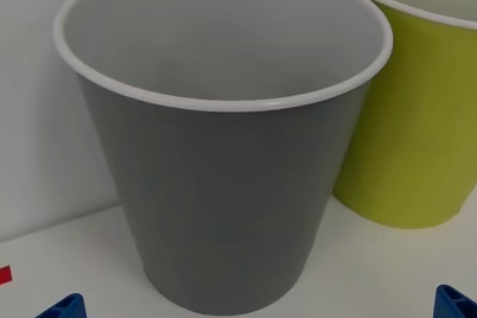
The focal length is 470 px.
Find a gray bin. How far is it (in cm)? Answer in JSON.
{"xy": [223, 127], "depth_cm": 23.4}
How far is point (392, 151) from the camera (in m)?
0.41
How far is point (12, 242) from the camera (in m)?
0.44
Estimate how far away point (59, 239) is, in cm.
44.7
